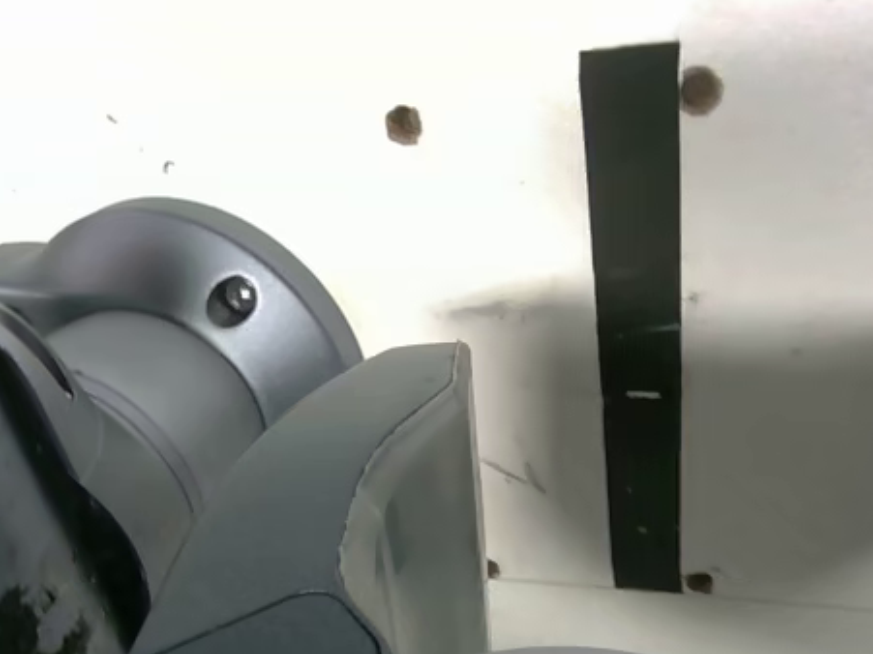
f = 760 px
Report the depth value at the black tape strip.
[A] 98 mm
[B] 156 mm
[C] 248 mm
[B]
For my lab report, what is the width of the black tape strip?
19 mm.
